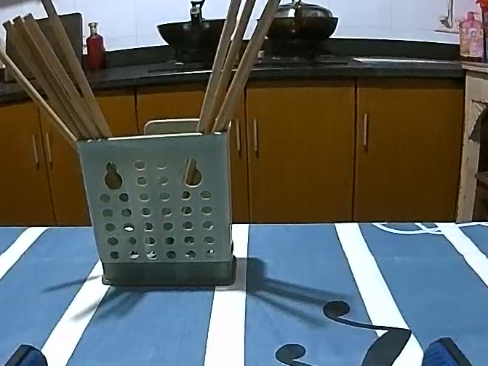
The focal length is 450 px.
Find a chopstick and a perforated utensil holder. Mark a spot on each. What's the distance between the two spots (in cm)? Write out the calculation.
Chopstick: pixel (65, 133), depth ≈ 36.5 cm
Perforated utensil holder: pixel (162, 215), depth ≈ 39.3 cm
Offset in the image plane ≈ 10.9 cm
Depth offset = 39.3 - 36.5 = 2.8 cm
Total distance = sqrt(offset in the image plane^2 + depth offset^2) = sqrt(10.9^2 + 2.8^2) = 11.3 cm
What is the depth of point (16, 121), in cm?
153.5
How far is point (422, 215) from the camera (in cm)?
161.1
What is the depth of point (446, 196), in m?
1.574
